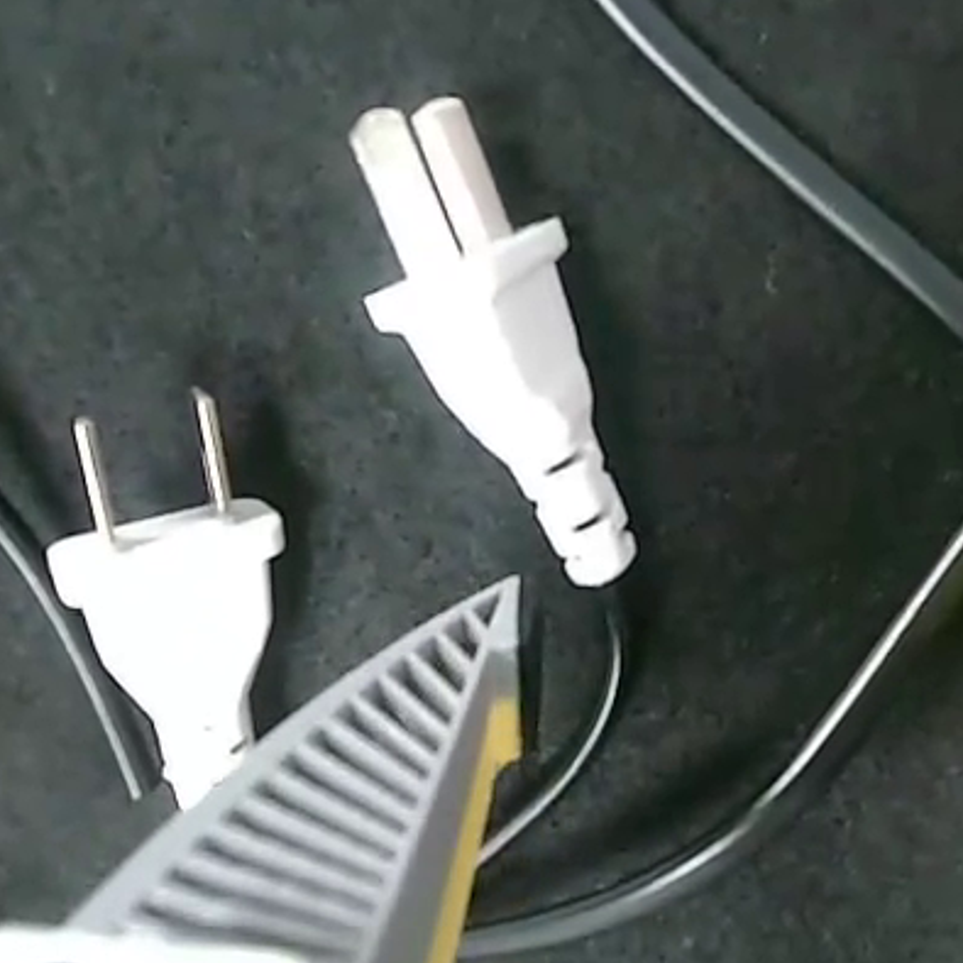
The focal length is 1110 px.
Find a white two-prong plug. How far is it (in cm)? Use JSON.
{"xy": [169, 590], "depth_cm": 12.4}
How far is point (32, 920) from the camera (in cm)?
14.8
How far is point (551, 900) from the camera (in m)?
0.137
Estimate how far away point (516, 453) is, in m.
0.116
